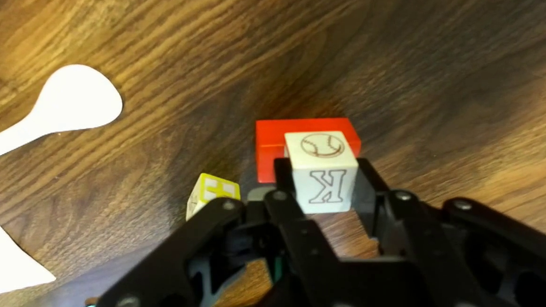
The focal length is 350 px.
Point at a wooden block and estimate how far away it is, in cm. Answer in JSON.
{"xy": [320, 152], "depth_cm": 16.4}
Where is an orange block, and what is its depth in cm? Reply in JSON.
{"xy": [272, 128], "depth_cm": 19.8}
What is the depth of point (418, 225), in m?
0.101
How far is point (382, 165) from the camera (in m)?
0.250
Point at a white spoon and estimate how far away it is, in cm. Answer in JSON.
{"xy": [79, 101], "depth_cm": 19.3}
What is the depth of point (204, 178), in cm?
23.9
